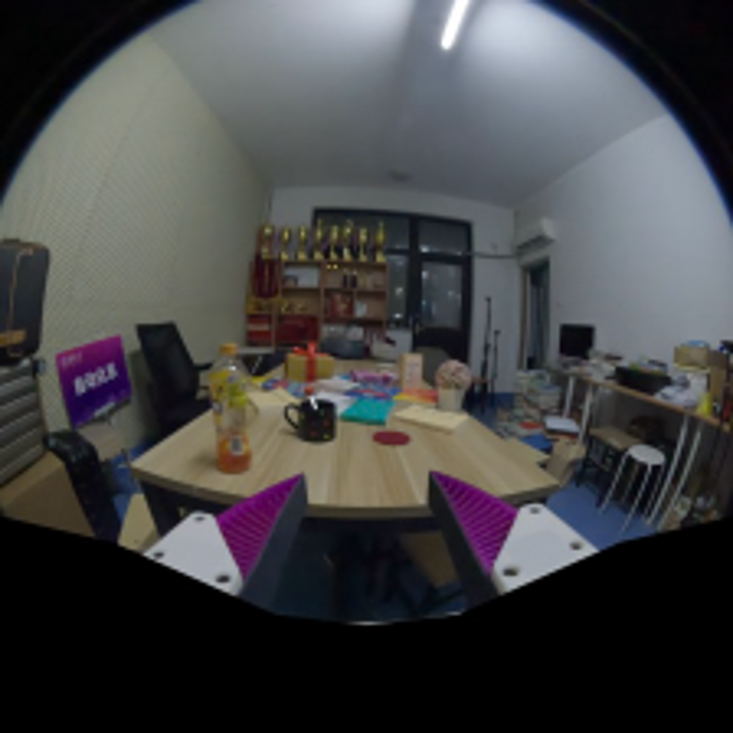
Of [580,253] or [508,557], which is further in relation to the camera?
[580,253]

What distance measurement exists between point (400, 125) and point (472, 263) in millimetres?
2252

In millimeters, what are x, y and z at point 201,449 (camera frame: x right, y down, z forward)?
(-340, 173, 497)

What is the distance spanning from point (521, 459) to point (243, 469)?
0.566 meters

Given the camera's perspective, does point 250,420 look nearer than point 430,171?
Yes

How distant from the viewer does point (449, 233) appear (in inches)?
143.83

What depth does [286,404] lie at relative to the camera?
83.8cm

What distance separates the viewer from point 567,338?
2482mm

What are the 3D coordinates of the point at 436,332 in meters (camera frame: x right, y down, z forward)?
(0.960, -0.458, 3.842)

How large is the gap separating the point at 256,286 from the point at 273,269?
0.293 meters

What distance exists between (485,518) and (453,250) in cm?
413.5

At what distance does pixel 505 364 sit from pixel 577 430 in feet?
7.530

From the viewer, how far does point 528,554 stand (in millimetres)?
68

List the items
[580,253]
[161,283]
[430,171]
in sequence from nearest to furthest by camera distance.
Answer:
1. [161,283]
2. [580,253]
3. [430,171]

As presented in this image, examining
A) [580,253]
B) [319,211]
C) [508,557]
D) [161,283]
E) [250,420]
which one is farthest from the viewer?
[319,211]

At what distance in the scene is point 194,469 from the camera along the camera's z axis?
1.364 feet

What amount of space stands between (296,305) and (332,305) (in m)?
0.454

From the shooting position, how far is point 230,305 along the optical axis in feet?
9.497

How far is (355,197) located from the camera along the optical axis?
3.503 meters

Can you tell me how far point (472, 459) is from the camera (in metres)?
0.556

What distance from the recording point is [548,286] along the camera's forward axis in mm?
3069

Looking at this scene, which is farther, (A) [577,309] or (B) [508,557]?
(A) [577,309]

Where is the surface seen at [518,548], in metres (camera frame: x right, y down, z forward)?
(0.053, 0.063, 0.073)
